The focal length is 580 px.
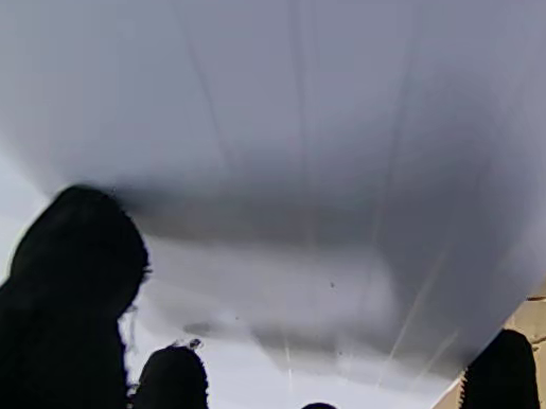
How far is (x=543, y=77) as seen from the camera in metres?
0.07

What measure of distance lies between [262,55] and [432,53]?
0.068 feet

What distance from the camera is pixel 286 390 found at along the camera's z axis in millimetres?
203

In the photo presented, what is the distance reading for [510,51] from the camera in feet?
0.21

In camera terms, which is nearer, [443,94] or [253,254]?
[443,94]

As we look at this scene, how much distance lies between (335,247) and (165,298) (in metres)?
0.06

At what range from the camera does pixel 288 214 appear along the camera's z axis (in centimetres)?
10.2

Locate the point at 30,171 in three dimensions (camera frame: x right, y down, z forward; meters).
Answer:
(-0.043, -0.006, 0.109)

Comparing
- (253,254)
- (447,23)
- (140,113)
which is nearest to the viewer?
(447,23)

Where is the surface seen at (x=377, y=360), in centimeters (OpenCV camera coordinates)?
(3.0, 4.4, 15.9)

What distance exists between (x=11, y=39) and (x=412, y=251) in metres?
0.07

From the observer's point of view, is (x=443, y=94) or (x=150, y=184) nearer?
(x=443, y=94)

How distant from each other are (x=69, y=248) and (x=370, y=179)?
46mm

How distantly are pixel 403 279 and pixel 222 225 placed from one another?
0.123 ft

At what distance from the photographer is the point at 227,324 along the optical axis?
0.16 m

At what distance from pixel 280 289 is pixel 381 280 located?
25 mm

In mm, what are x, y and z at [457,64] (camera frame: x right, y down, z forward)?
(22, -16, 67)

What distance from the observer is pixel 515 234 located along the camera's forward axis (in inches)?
3.64

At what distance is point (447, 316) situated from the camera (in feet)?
0.41

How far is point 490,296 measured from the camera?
114 millimetres

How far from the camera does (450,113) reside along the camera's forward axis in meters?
0.07

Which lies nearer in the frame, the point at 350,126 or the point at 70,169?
the point at 350,126

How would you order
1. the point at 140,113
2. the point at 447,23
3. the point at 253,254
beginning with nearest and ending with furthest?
the point at 447,23, the point at 140,113, the point at 253,254
